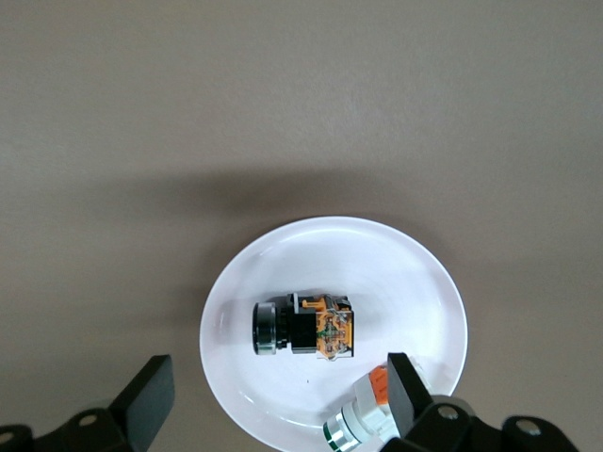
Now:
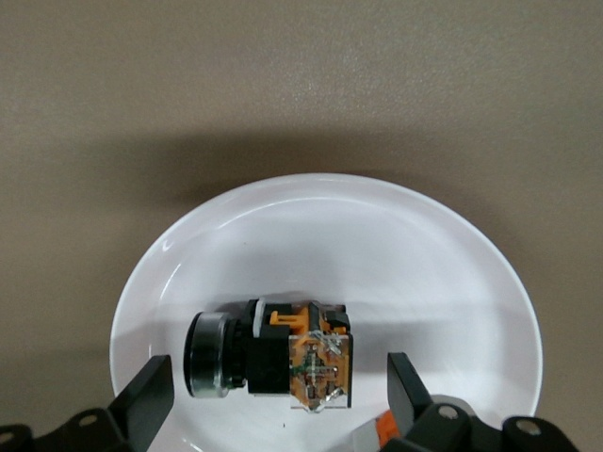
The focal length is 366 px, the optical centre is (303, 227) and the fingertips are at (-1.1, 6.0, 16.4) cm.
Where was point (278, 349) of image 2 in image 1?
[309, 320]
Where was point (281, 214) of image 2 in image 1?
[306, 240]
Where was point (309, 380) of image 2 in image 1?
[328, 340]
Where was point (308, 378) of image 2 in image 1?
[327, 338]
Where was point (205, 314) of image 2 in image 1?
[261, 303]
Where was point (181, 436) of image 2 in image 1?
[240, 390]
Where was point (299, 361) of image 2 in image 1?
[322, 327]
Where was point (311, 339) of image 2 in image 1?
[328, 314]
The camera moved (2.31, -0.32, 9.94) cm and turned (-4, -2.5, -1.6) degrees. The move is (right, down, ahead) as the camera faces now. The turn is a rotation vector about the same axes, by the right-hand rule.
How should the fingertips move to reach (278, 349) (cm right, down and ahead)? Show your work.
Match in image 1: (309, 320)
Lens distortion: small
Corrected for the turn = (309, 320) rotated by (4, 2.5, 1.6) degrees = (323, 294)
Parallax in y = 294 − 349 = -55 px
Pixels from centre = 294 − 227 = 67 px
Depth = (focal length × move down − pixels from centre × move ahead) / parallax = (366 × (-0.32) − 67 × 9.94) / (-55) = (-117.12 − 665.98) / (-55) = -783.1 / (-55) = 14.2 cm
Right of the camera = (x − centre x) × depth / focal length = (278 − 303) × 14.2 / 366 = -1.0 cm
Down from the camera = (y − centre y) × depth / focal length = (349 − 227) × 14.2 / 366 = 4.7 cm
Offset = (right, down, depth) − fingertips = (-1.0, 4.7, 14.2) − (-1.1, 6.0, 16.4) = (0.1, -1.3, -2.2) cm
If I closed now, would that point be between the fingertips? maybe
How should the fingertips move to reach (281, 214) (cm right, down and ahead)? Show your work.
Match in image 1: (306, 240)
Lens distortion: small
Corrected for the turn = (306, 240) rotated by (4, 2.5, 1.6) degrees = (322, 215)
Parallax in x = 322 − 281 = 41 px
Pixels from centre = 322 − 303 = 19 px
Depth = (focal length × move right − pixels from centre × move ahead) / parallax = (366 × 2.31 − 19 × 9.94) / 41 = (845.46 − 188.86) / 41 = 656.6 / 41 = 16.0 cm
Right of the camera = (x − centre x) × depth / focal length = (281 − 303) × 16.0 / 366 = -1.0 cm
Down from the camera = (y − centre y) × depth / focal length = (214 − 227) × 16.0 / 366 = -0.6 cm
Offset = (right, down, depth) − fingertips = (-1.0, -0.6, 16.0) − (-1.1, 6.0, 16.4) = (0.1, -6.6, -0.4) cm
If I closed now, would that point be between the fingertips? no
